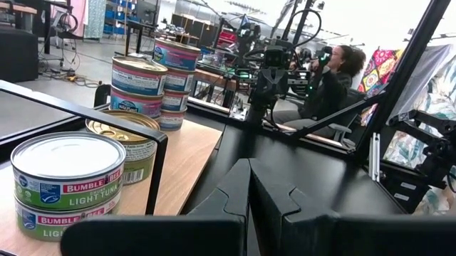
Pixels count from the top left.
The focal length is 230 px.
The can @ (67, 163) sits 16.9 centimetres from the gripper's fingertips.
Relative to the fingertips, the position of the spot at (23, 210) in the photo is lower.
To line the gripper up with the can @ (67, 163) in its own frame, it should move 14.7 centimetres to the left and 3.6 centimetres down.
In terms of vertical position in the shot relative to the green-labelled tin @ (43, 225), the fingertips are further up.
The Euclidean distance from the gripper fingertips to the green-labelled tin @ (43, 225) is 18.9 centimetres.
